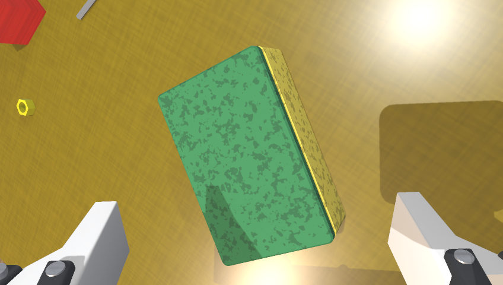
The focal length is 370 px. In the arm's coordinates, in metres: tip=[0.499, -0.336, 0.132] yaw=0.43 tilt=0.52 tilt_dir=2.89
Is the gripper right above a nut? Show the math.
Nut: pixel (25, 107)
Going straight down, the gripper lands at: (307, 176)
Offset right in the image ~ -0.247 m
Offset up in the image ~ 0.033 m
Image right, in the arm's axes = (cos(yaw), sin(yaw)) = (cos(0.43), sin(0.43)) = (0.909, 0.417)
Image up, in the arm's axes = (-sin(yaw), cos(yaw)) = (-0.417, 0.909)
Move = offset right * image right + offset up * image up = -0.247 * (0.909, 0.417) + 0.033 * (-0.417, 0.909) = (-0.238, -0.073) m
Target = tip + move = (0.499, -0.336) + (-0.238, -0.073) = (0.261, -0.409) m
Distance to move = sqrt((-0.238)**2 + (-0.073)**2) = 0.249 m
Lined up (within 0.02 m)? 0.249 >= 0.02, so no
